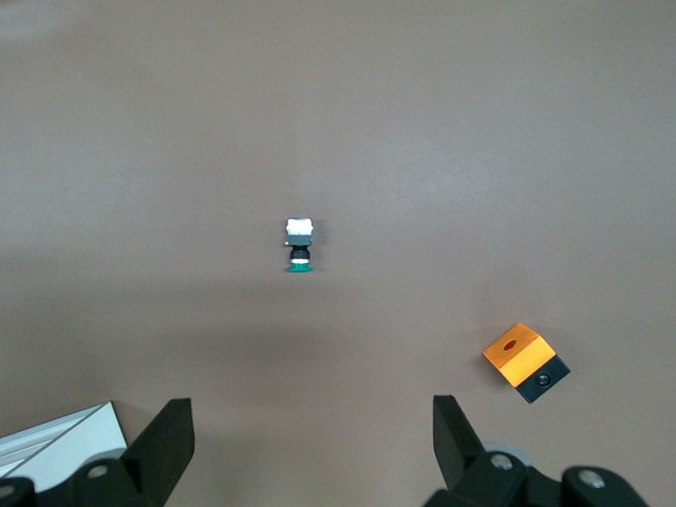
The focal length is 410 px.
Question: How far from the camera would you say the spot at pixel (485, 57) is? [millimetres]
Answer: It's 575 millimetres away.

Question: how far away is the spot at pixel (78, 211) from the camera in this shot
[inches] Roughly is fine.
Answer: Approximately 25 inches.

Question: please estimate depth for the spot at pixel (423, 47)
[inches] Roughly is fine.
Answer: Roughly 23 inches.

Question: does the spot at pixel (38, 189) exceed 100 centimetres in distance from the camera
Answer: no

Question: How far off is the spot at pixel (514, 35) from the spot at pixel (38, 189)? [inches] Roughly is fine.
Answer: Roughly 29 inches in a straight line.

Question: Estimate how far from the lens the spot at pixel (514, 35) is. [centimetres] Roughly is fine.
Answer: 57 centimetres.

